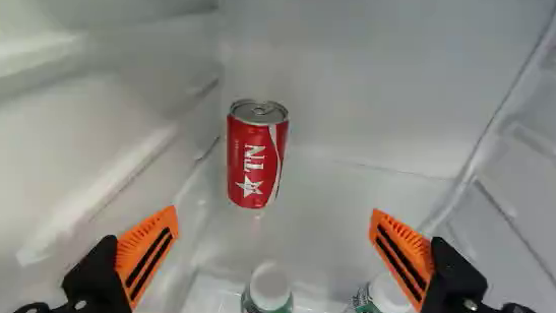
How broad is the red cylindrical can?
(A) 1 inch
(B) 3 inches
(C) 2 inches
C
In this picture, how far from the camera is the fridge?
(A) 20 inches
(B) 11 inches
B
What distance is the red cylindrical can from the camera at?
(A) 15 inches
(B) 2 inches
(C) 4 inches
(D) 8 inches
D
